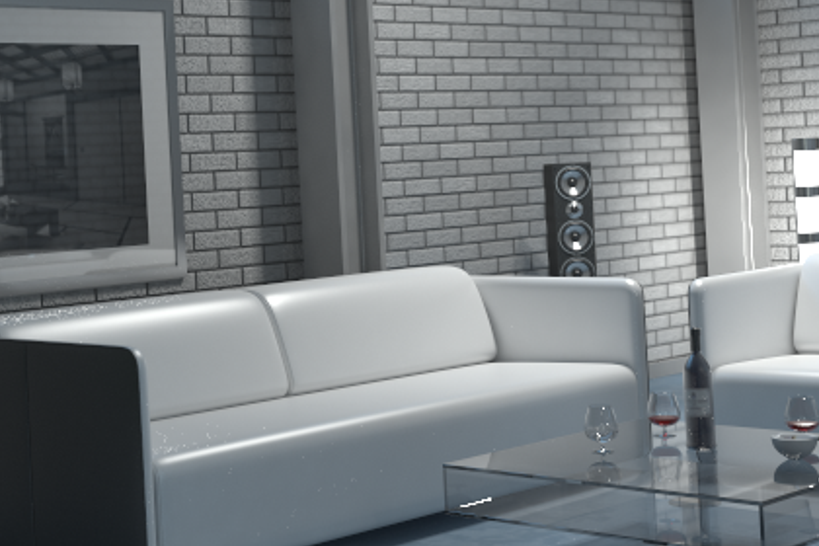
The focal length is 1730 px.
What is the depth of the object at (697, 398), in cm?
451.7
